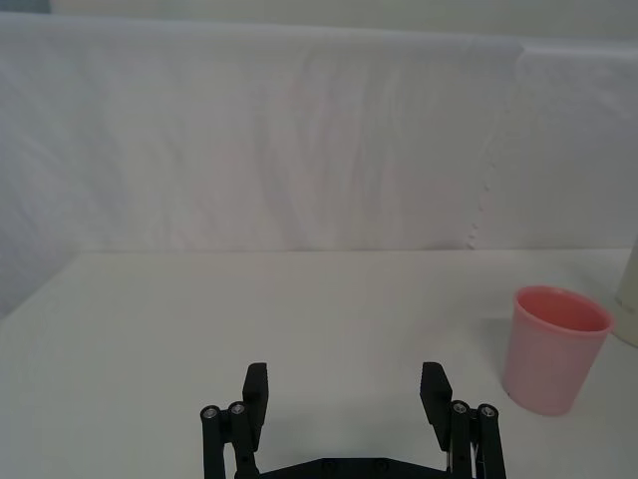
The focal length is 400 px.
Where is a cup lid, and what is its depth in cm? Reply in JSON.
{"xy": [554, 347], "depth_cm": 29.9}
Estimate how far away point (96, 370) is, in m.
0.36
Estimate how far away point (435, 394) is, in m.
0.15
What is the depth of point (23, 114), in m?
0.49
